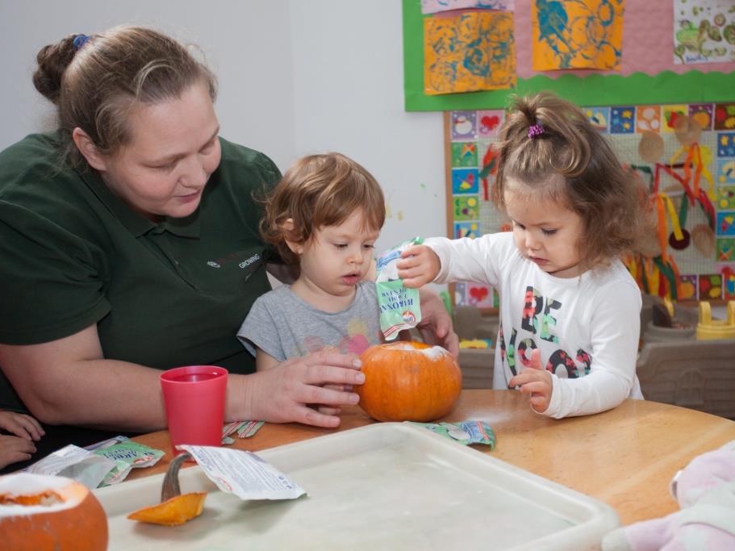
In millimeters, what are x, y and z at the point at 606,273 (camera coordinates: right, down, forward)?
(422, -4, 1448)

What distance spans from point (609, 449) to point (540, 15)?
2.17m

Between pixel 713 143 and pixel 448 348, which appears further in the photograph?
pixel 713 143

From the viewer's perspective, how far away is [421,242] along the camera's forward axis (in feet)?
5.25

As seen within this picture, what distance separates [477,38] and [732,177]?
1073 millimetres

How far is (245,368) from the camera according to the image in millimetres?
1614

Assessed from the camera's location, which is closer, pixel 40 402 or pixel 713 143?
pixel 40 402

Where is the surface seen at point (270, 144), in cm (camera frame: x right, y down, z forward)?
(-35, -48, 302)

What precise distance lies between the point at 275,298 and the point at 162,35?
1.66ft

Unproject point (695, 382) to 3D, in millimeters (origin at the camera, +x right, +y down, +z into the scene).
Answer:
(1069, 349, 2665)

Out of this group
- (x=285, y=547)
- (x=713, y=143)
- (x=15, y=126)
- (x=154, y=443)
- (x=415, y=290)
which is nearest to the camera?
(x=285, y=547)

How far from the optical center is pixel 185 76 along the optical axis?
1345 millimetres

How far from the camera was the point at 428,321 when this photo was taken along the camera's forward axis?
5.20 ft

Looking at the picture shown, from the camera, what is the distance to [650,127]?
3.01m

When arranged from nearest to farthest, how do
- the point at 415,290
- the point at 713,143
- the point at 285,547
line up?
the point at 285,547, the point at 415,290, the point at 713,143

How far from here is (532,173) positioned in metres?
1.44

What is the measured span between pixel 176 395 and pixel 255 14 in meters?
2.16

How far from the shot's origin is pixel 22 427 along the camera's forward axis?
1392 millimetres

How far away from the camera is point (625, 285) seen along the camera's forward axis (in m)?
1.44

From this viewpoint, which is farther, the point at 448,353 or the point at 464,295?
the point at 464,295

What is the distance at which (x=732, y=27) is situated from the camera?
2.96 metres

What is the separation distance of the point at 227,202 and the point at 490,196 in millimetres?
1603

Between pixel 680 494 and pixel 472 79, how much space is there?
7.59 ft
